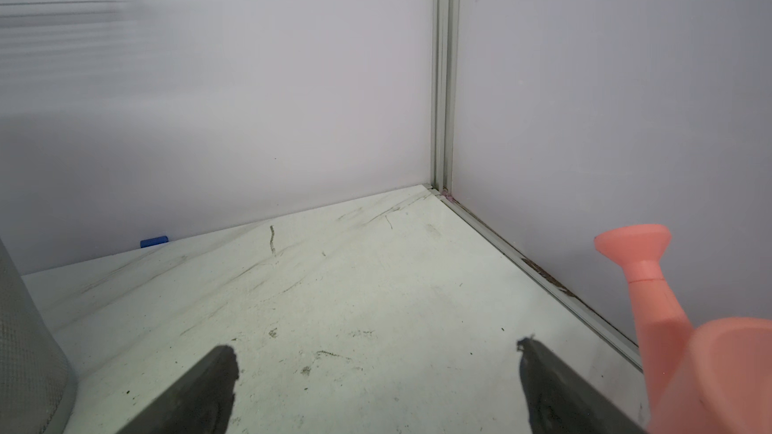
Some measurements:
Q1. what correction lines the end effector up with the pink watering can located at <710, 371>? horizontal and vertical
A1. 141 millimeters to the right, 32 millimeters down

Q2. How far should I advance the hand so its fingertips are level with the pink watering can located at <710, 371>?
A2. 15 millimeters

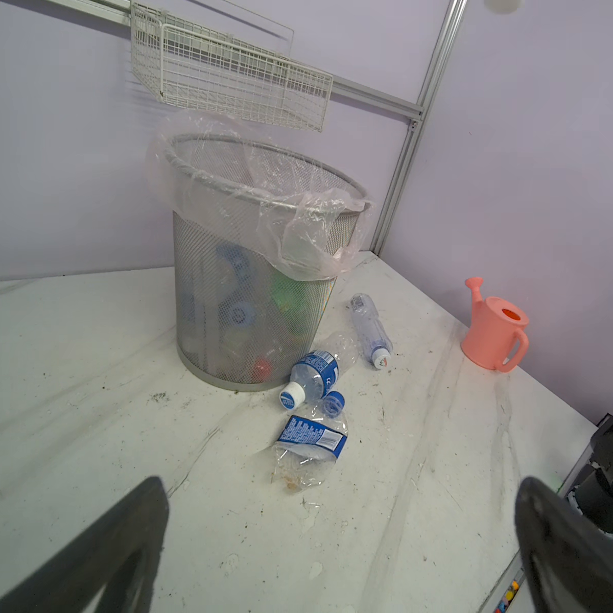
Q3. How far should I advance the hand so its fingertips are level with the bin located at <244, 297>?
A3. 321 millimeters

